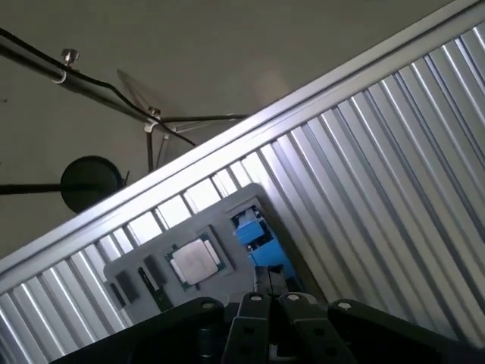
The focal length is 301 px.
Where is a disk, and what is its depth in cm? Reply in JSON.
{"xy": [256, 240], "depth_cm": 19.2}
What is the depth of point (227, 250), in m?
0.338
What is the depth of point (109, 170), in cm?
112.2
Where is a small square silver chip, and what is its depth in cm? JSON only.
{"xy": [194, 262], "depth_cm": 32.7}
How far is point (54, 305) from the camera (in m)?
0.350
